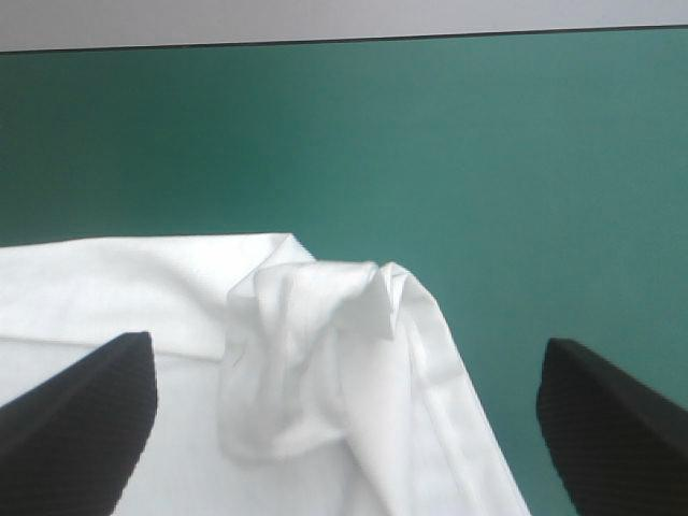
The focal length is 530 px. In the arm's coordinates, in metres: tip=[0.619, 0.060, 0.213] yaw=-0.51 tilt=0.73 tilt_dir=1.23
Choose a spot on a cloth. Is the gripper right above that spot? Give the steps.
Cloth: at (324, 341)
Spot straight below the gripper: (383, 400)
Offset right in the picture ≈ -0.017 m
Offset up in the picture ≈ 0.016 m
Picture right, in the arm's axes = (cos(yaw), sin(yaw)) = (cos(-0.51), sin(-0.51)) = (0.873, -0.488)
Picture up, in the arm's axes = (-sin(yaw), cos(yaw)) = (0.488, 0.873)
Move = offset right · picture right + offset up · picture up = -0.017 · (0.873, -0.488) + 0.016 · (0.488, 0.873) = (-0.007, 0.022) m
New position = tip + move = (0.619, 0.060) + (-0.007, 0.022) = (0.612, 0.082) m
Distance to move = √((-0.007)² + 0.022²) = 0.023 m
Lined up (within 0.02 m)? 0.023 ≥ 0.02, so no
